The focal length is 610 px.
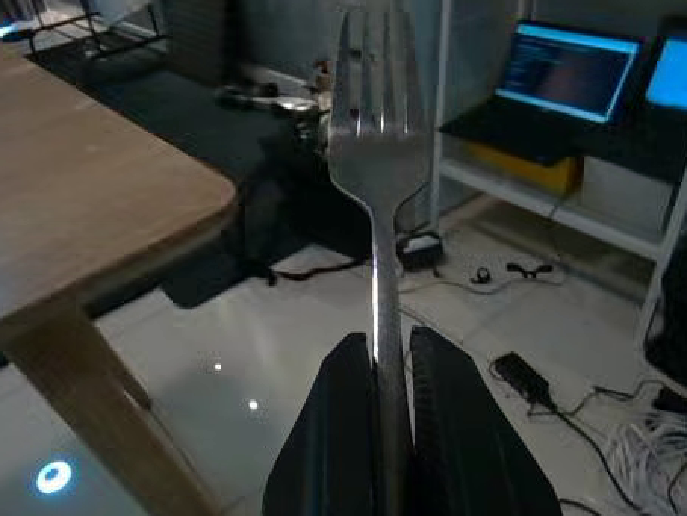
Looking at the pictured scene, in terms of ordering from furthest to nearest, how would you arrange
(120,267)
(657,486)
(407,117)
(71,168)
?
(657,486)
(71,168)
(120,267)
(407,117)

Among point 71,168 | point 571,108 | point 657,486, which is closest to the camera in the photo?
point 71,168

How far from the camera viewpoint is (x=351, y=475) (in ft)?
0.23

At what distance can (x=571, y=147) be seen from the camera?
3.815 feet

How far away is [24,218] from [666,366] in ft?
3.45

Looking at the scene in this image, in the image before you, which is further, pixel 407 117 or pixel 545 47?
pixel 545 47

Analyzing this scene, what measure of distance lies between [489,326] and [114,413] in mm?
922

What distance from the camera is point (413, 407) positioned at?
8.8 centimetres

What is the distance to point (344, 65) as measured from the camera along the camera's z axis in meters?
0.15

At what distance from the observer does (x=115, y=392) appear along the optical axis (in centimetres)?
44.9

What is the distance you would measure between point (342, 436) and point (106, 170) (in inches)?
15.01

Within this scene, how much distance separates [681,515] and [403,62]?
3.134ft

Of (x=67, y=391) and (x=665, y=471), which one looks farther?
(x=665, y=471)

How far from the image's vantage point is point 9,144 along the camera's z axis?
486 mm

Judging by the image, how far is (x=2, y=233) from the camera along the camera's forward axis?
0.35 m

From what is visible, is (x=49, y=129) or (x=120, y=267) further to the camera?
(x=49, y=129)

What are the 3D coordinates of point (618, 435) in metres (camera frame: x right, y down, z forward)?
(0.449, 0.289, 0.999)

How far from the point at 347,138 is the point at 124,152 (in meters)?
0.34

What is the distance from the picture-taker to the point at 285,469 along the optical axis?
0.238 ft

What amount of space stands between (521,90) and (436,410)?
1362mm

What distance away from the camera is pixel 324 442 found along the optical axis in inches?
2.87

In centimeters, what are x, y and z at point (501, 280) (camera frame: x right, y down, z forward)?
(35.0, 5.1, 135.8)

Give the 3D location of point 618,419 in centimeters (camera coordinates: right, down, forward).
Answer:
(45.9, 27.1, 102.2)
